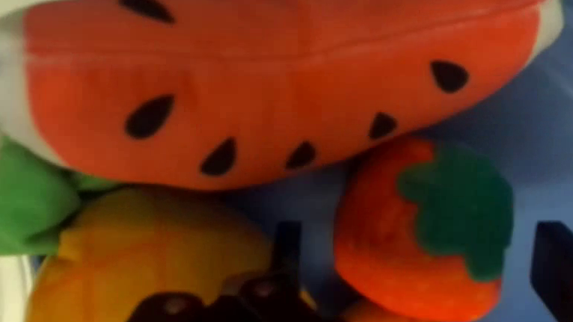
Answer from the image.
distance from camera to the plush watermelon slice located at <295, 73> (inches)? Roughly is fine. about 5 inches
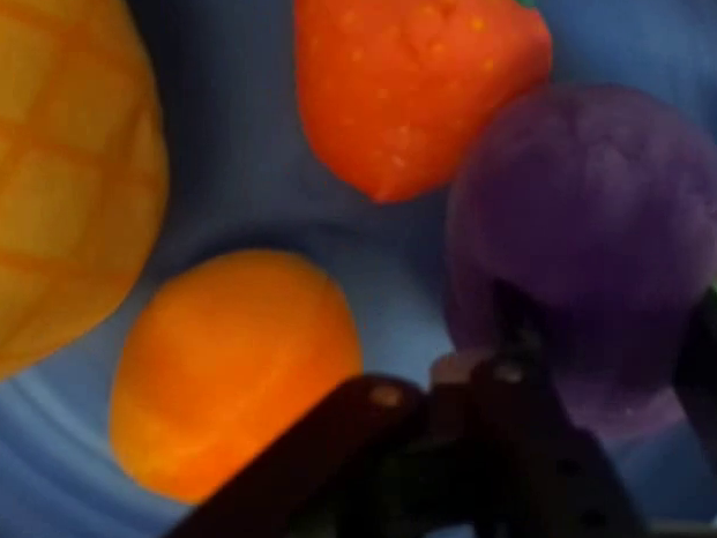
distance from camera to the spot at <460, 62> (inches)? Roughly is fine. about 7 inches
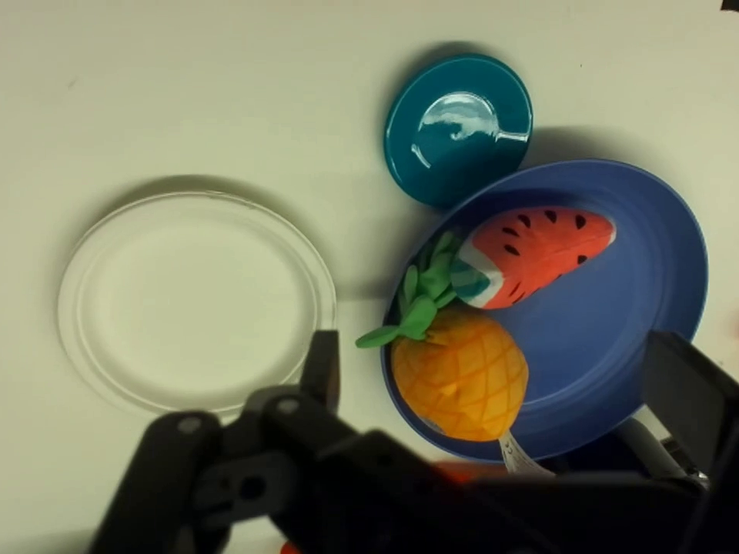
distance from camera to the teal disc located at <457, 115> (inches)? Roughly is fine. about 14 inches
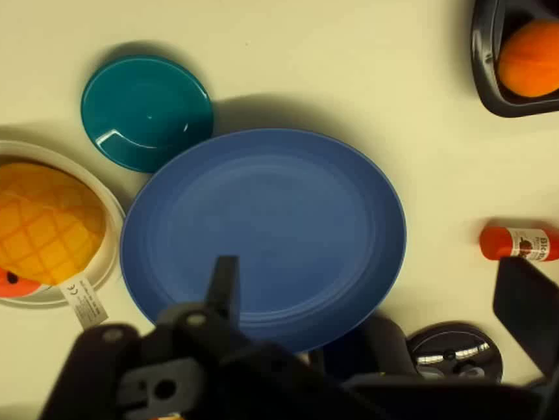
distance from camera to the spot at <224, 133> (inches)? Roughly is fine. about 15 inches
